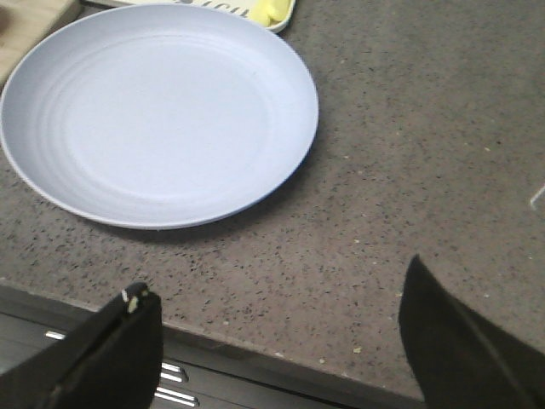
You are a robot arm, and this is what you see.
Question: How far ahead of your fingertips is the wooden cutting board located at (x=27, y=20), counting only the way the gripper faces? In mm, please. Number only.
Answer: 296

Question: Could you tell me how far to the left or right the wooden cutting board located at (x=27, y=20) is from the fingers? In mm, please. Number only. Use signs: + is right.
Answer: -215

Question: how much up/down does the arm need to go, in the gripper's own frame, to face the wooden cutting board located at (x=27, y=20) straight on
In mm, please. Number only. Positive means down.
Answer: -83

